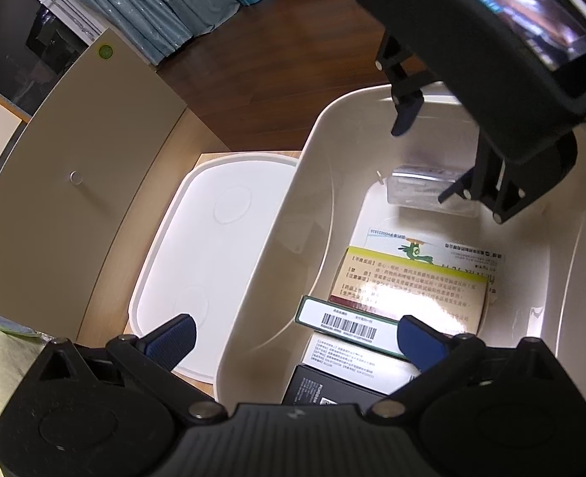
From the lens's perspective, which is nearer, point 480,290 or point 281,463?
point 281,463

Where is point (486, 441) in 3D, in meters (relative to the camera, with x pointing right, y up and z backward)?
(0.036, -0.038, -0.041)

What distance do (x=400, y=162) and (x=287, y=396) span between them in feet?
0.832

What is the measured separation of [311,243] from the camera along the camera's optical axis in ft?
0.850

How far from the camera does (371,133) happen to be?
290mm

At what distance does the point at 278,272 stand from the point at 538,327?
0.232 m

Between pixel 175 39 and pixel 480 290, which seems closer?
pixel 480 290

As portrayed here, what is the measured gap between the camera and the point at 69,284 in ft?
1.215

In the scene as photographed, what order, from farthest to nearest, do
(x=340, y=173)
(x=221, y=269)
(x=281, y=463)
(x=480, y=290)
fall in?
(x=221, y=269) > (x=340, y=173) > (x=480, y=290) > (x=281, y=463)

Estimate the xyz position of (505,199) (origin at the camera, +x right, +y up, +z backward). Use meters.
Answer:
(0.131, 0.025, -0.163)

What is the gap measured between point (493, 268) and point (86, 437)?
294 mm

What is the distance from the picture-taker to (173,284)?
1.474 ft

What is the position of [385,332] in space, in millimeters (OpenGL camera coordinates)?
(58, -59, -189)

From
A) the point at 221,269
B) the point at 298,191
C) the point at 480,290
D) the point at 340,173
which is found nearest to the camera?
the point at 480,290

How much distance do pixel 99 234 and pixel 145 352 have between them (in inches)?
15.81

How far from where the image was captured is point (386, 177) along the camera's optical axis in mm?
327

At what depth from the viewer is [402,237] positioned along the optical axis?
0.907ft

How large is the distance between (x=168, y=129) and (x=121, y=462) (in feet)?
1.816

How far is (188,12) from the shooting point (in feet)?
8.252

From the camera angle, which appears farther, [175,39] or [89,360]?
[175,39]

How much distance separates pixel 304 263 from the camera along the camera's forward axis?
25.3 centimetres

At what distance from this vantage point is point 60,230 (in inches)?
13.97

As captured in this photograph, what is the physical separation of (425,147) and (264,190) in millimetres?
233
